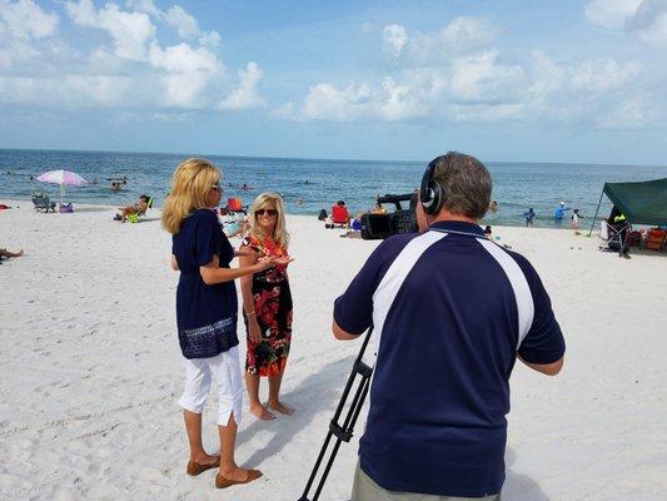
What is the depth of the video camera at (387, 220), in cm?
241.6
